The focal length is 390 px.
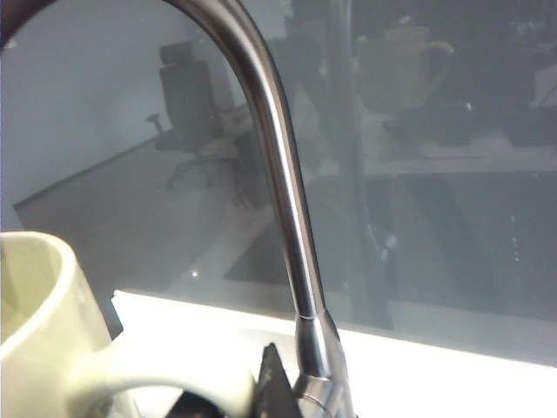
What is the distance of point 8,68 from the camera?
0.434 meters

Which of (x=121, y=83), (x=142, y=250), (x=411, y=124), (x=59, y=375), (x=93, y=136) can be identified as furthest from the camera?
(x=142, y=250)

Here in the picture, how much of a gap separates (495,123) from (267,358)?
24.3 cm

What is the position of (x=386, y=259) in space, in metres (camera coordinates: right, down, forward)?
(0.090, 0.045, 0.345)

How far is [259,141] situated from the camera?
0.845 ft

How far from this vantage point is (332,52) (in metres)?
0.284

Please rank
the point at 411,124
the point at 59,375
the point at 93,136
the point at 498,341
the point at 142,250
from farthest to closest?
the point at 142,250 > the point at 93,136 > the point at 498,341 > the point at 411,124 > the point at 59,375

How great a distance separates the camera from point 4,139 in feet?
1.608

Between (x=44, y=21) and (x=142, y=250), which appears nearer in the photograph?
(x=44, y=21)

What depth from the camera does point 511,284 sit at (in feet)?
1.020

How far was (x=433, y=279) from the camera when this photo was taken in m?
0.335

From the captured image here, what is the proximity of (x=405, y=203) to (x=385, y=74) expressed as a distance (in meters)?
0.100

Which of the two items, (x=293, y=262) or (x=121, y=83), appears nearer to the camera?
(x=293, y=262)

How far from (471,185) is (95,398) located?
27.7 centimetres

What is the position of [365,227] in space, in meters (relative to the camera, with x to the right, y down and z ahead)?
(0.071, 0.017, 0.339)

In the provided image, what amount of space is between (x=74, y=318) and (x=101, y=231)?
448 millimetres

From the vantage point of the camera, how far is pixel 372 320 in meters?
0.385

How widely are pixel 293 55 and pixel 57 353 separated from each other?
26.4 centimetres

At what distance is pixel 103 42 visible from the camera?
364 mm

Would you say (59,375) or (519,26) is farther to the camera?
(519,26)

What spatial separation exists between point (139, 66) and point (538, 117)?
1.044 feet

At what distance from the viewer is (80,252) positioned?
53.5cm

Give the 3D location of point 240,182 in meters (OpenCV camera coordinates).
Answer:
(-0.040, -0.024, 0.372)
